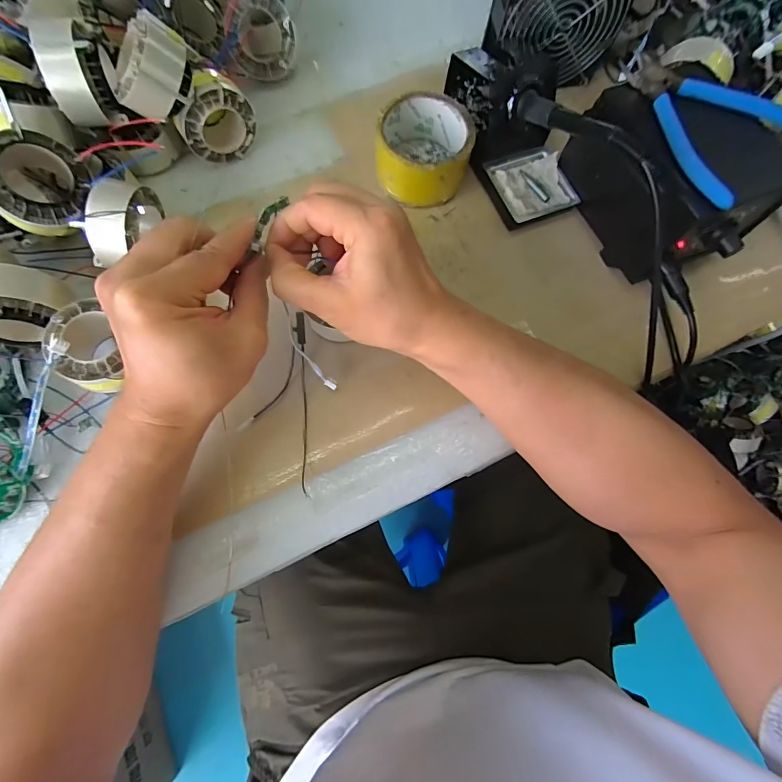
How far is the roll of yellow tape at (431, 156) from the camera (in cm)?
35.8
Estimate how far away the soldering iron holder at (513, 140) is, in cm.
35.3
